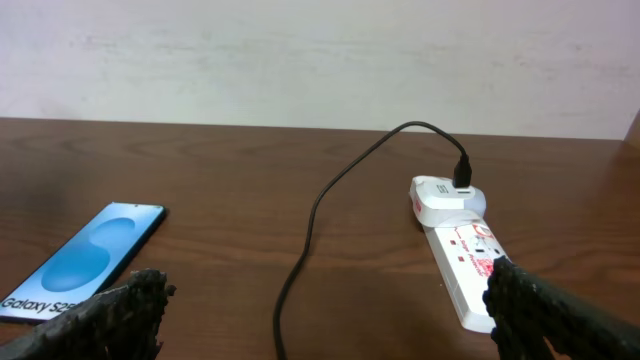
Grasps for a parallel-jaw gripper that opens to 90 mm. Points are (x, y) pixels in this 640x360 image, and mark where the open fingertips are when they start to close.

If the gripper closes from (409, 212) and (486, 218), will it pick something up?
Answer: Yes

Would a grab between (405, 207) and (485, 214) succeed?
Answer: Yes

